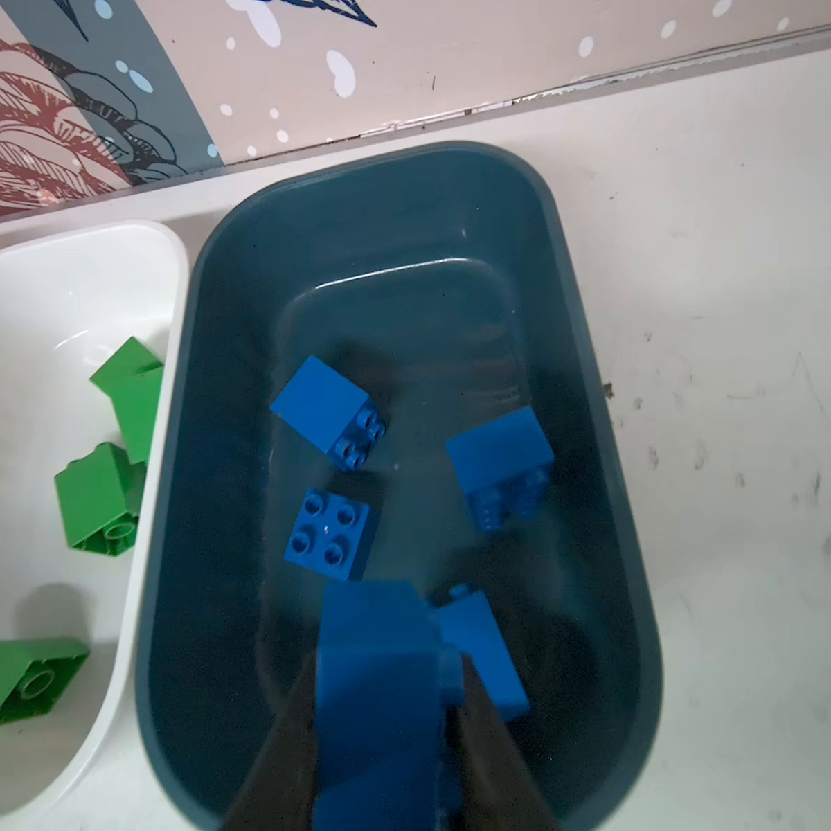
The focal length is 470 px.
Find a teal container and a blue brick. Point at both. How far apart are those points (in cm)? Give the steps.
Teal container: pixel (392, 264), depth ≈ 26.3 cm
Blue brick: pixel (323, 405), depth ≈ 21.3 cm
Difference across the image ≈ 8.1 cm
Depth difference = 26.3 - 21.3 = 5.0 cm
Total distance = sqrt(difference across the image^2 + depth difference^2) = sqrt(8.1^2 + 5.0^2) = 9.5 cm
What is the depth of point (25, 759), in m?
0.20
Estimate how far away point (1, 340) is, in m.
0.28
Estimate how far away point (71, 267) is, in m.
0.27
